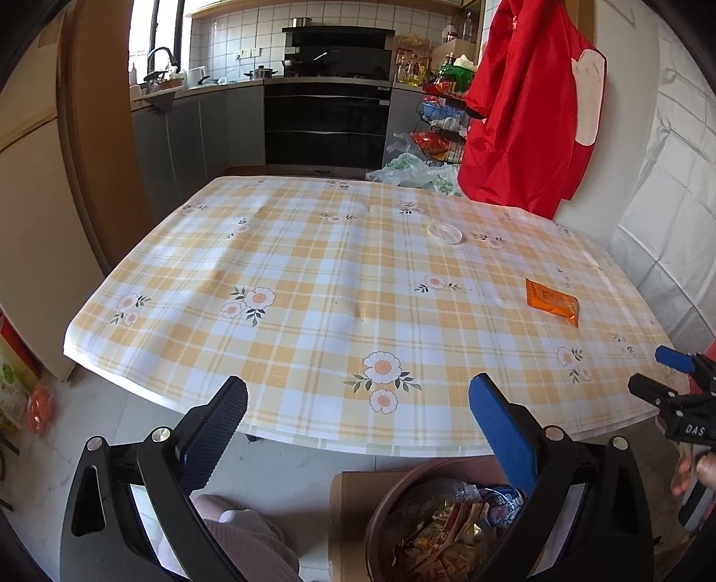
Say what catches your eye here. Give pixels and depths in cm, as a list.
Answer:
- brown trash bin (389, 506): 25.3 cm
- crushed blue can (500, 497): 28.1 cm

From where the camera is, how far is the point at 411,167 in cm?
121.8

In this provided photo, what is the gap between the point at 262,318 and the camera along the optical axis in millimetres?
308

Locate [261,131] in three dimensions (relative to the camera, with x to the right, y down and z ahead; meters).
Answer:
(-0.708, -1.242, 1.709)

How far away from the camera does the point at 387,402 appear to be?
0.248 meters

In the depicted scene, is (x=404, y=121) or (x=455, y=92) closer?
(x=455, y=92)

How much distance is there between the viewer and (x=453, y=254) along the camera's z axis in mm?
443

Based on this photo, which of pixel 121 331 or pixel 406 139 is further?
pixel 406 139

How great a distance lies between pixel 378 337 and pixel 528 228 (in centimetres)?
53.0

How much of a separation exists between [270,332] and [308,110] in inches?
75.33

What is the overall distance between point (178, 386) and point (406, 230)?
0.426 meters

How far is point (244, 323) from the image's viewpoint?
0.299 metres

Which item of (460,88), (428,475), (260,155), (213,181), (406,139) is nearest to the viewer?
(428,475)

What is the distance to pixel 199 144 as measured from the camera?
4.531 ft

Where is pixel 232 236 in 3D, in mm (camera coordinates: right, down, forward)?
(-207, -102, 421)

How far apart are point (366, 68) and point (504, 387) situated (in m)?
2.417

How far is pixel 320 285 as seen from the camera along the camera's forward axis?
35.6 cm

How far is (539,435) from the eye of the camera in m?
0.064
